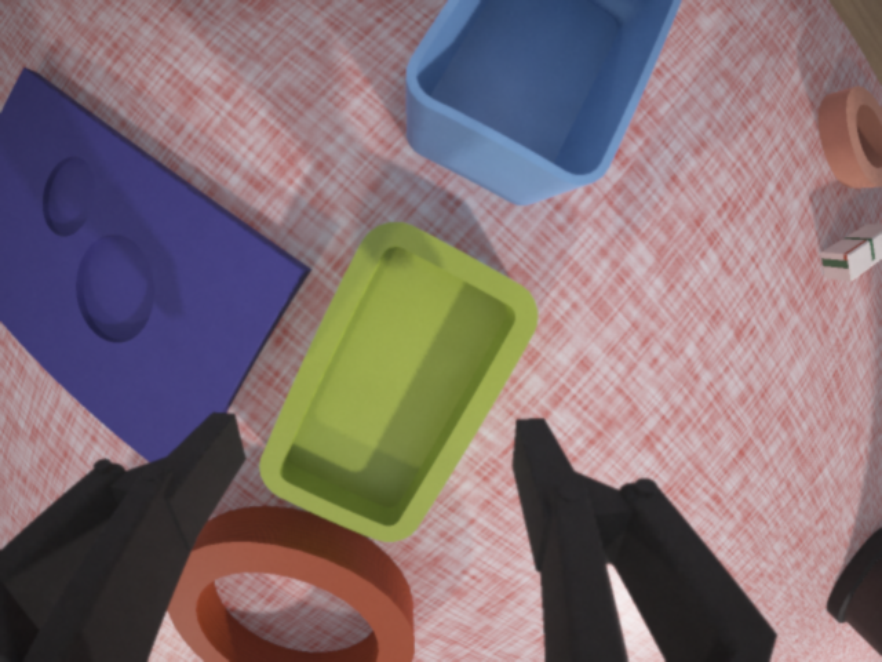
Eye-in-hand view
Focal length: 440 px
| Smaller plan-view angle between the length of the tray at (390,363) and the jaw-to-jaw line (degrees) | 62° |
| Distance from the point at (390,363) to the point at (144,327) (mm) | 89 mm |
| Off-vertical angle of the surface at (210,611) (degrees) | 0° |
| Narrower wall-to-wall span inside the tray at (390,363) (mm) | 42 mm |
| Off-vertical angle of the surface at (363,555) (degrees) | 0° |
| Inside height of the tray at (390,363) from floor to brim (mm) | 12 mm |
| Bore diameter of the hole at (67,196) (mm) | 30 mm |
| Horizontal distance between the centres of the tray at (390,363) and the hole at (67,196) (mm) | 140 mm |
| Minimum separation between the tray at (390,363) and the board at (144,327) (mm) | 12 mm |
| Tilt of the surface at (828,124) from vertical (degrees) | 0° |
